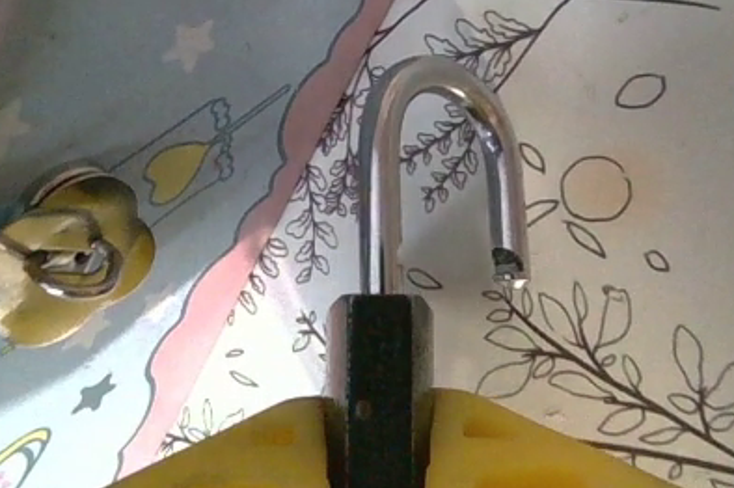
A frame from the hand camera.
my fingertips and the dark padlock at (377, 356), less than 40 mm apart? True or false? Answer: True
